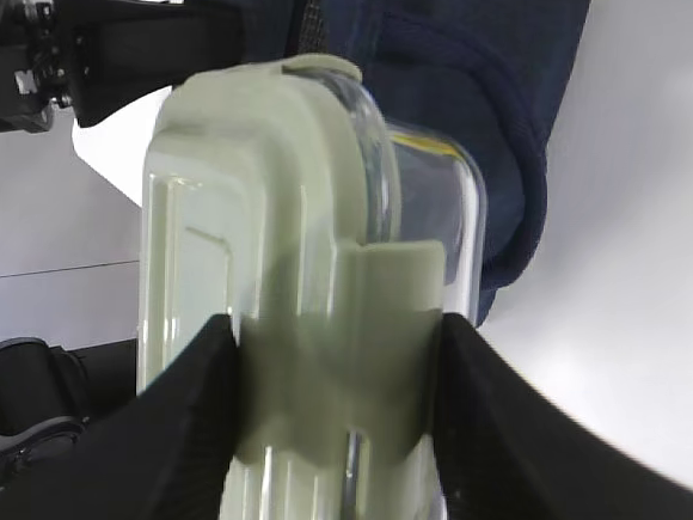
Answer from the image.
### Where along the depth axis is the spot at (250, 135), counting from the camera? Round it.
About 5 inches

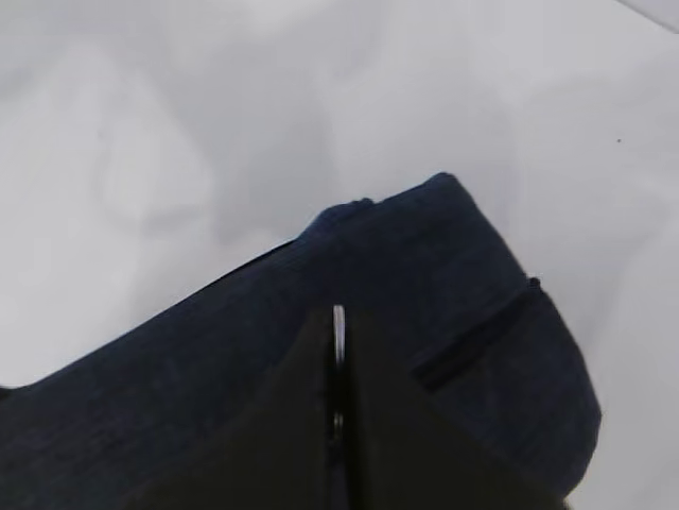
### Where along the depth axis is the spot at (243, 124), counting from the camera? Round it.
About 16 inches

